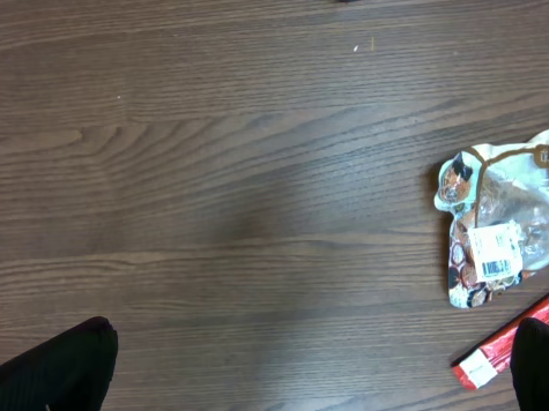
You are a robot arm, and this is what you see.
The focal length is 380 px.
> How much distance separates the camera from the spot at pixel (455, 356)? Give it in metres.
The camera is 0.355 metres from the spot at pixel (455, 356).
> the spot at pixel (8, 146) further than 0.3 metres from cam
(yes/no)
Yes
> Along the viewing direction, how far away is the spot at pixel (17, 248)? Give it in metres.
About 0.391 metres from the camera.
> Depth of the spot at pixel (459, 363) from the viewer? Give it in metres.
It's about 0.349 metres away.
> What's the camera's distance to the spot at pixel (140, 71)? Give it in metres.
I'd estimate 0.376 metres.
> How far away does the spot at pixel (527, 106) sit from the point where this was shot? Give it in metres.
0.341 metres or so.
